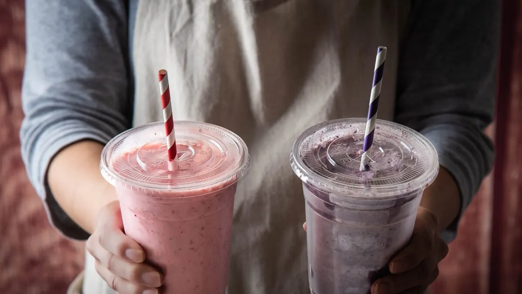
1. What distance separates the red and white striped straw at column 168, row 117 from the camera, in millimetres? Reply in plain English.
I'd estimate 450 millimetres.
2. Tell which is farther away: the purple and white striped straw at column 373, row 106 or the spot at column 72, row 136. Reply in plain English.
The spot at column 72, row 136 is deeper.
3. Compare the depth of the spot at column 329, row 30 and the plastic cup lid at column 192, row 162; which is closer to the camera? Reply in plain English.
The nearer one is the plastic cup lid at column 192, row 162.
4. how far apart the purple and white striped straw at column 373, row 106 and the red and white striped straw at column 168, row 117
[millimetres] Reply in plain English.
Just about 134 millimetres.
5. What distance separates the spot at column 188, row 96 from the camera, in millimetres? Reply in plain English.
It's roughly 573 millimetres from the lens.
6. Estimate the distance between the camera and the spot at column 354, row 46. [millimetres] Reply in plain English.
Estimated at 582 millimetres.
7. The plastic cup lid at column 192, row 162 and the spot at column 188, row 96: distance, in millimetres? Reply in plain English.
roughly 116 millimetres
